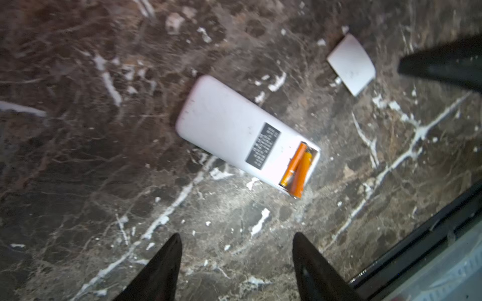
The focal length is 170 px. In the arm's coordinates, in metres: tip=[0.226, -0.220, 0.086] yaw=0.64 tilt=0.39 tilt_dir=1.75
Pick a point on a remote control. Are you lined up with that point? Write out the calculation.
Remote control: pixel (229, 125)
Going straight down, the gripper lands at: (220, 190)
Offset right in the image ≈ 0.007 m
Offset up in the image ≈ 0.061 m
Image right, in the arm's axes = (cos(yaw), sin(yaw)) = (cos(0.64), sin(0.64)) = (0.802, 0.597)
Image up, in the arm's axes = (-sin(yaw), cos(yaw)) = (-0.597, 0.802)
Move = offset right · image right + offset up · image up = 0.007 · (0.802, 0.597) + 0.061 · (-0.597, 0.802) = (-0.031, 0.053) m
Target = tip + move = (0.226, -0.220) + (-0.031, 0.053) = (0.195, -0.167) m
Distance to move = √((-0.031)² + 0.053²) = 0.061 m
Lined up (within 0.02 m)? 0.061 ≥ 0.02, so no
